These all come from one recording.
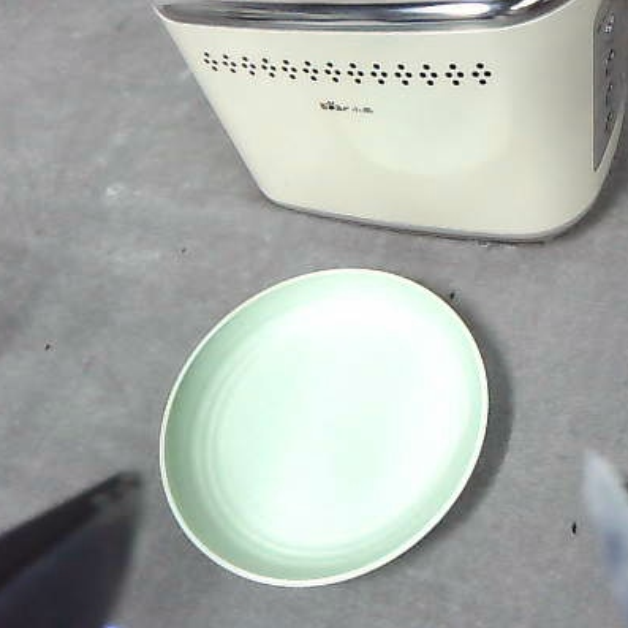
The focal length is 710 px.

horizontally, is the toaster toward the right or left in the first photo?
right
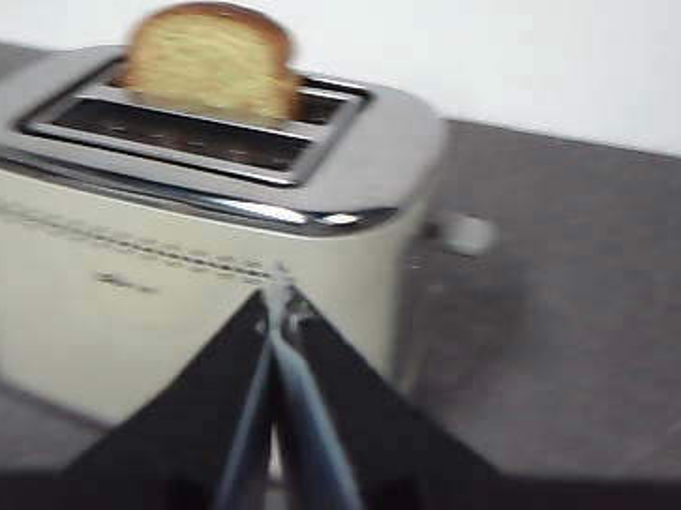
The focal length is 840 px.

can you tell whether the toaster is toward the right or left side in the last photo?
left
